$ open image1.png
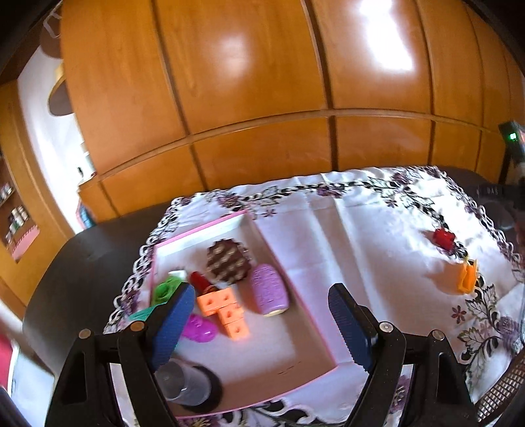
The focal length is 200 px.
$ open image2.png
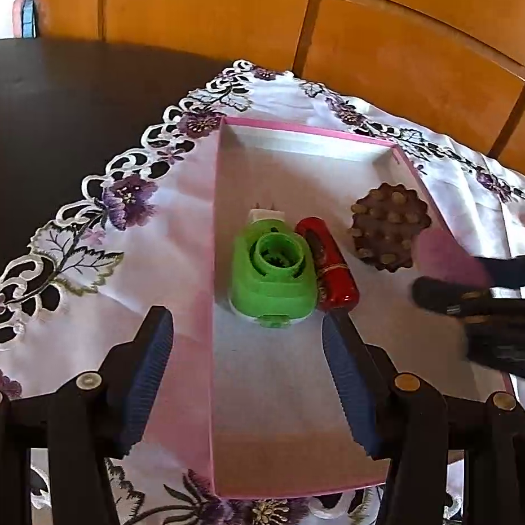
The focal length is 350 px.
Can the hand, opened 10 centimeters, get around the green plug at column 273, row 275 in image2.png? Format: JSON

{"value": true}

